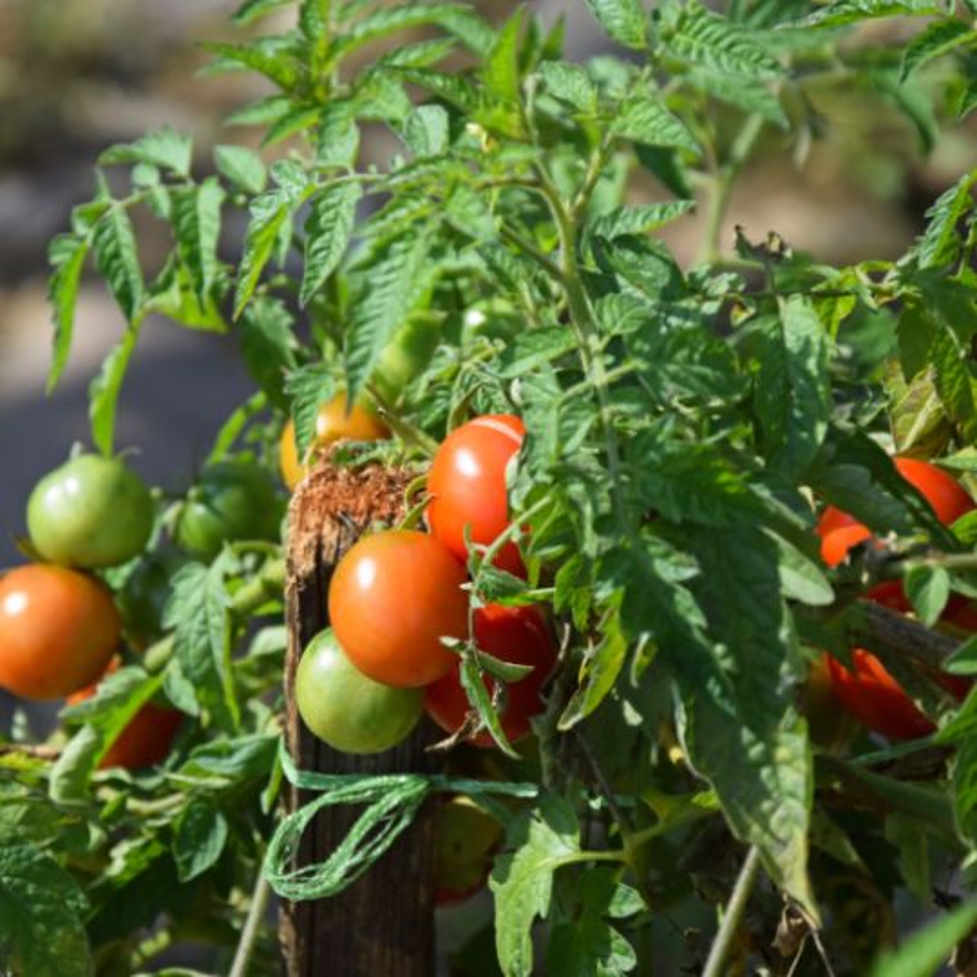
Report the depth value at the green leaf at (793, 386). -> 38.7 in.
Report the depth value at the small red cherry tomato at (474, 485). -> 39.8 in.
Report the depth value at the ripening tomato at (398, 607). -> 40.0 in.
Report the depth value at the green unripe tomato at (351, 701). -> 41.6 in.
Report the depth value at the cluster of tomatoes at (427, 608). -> 40.2 in.
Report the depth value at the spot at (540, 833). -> 41.4 in.
